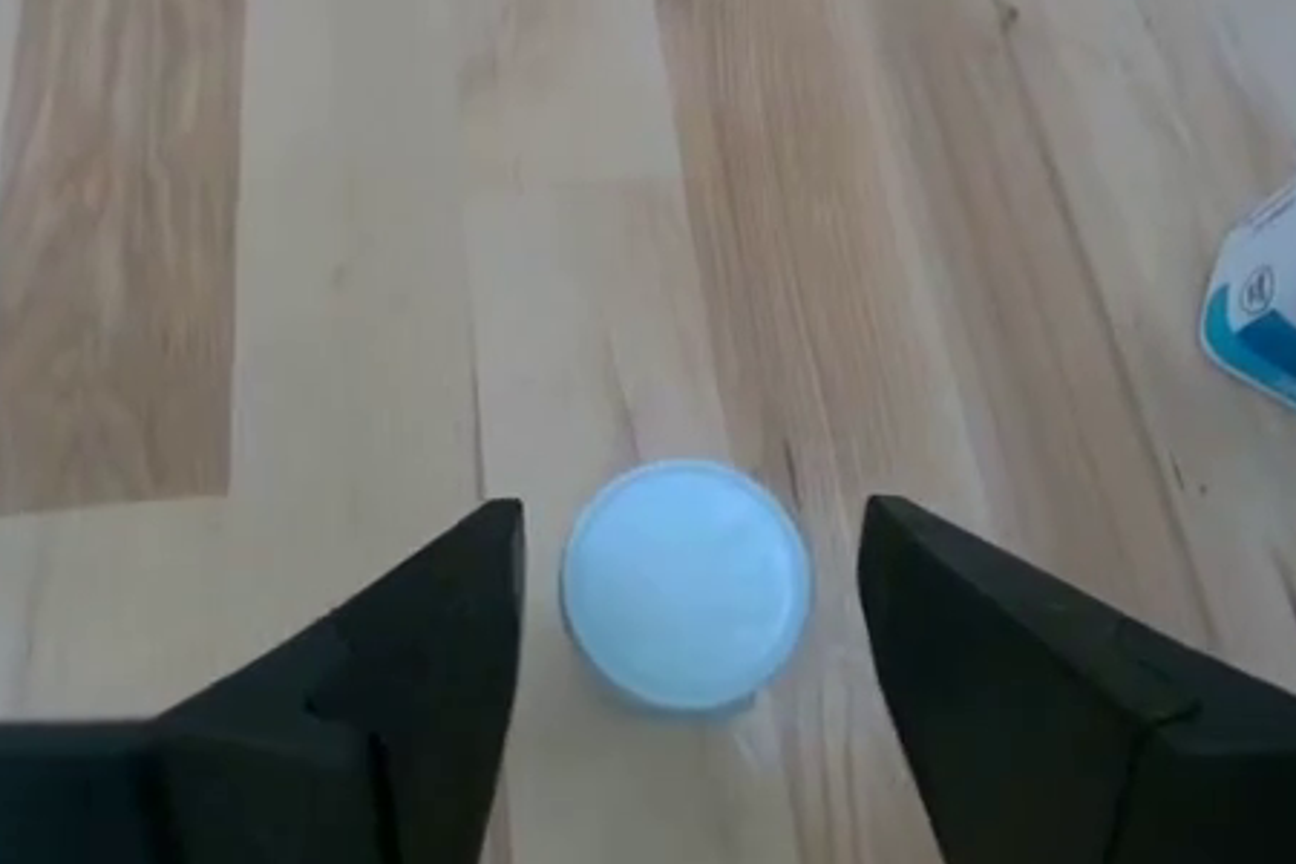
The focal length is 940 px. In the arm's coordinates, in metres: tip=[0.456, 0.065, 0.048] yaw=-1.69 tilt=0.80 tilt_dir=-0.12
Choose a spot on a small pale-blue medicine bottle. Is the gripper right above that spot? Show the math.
Small pale-blue medicine bottle: pixel (684, 586)
Where the gripper would land: (710, 546)
Offset right in the picture ≈ -0.004 m
Offset up in the picture ≈ -0.007 m
Picture right, in the arm's axes = (cos(yaw), sin(yaw)) = (cos(-1.69), sin(-1.69)) = (-0.119, -0.993)
Picture up, in the arm's axes = (-sin(yaw), cos(yaw)) = (0.993, -0.119)
Move = offset right * picture right + offset up * picture up = -0.004 * (-0.119, -0.993) + (-0.007) * (0.993, -0.119) = (-0.006, 0.005) m
Goal = tip + move = (0.456, 0.065) + (-0.006, 0.005) = (0.450, 0.070) m
Distance to move = sqrt((-0.006)^2 + 0.005^2) = 0.008 m
Lined up (within 0.02 m)? 0.008 < 0.02, so yes
